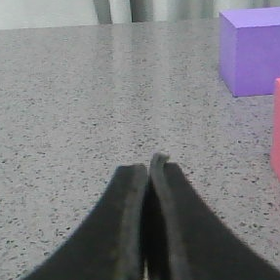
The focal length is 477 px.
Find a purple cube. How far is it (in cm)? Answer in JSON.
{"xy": [262, 50], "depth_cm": 38.3}
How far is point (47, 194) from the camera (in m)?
0.28
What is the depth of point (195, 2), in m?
0.68
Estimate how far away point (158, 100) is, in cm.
39.9
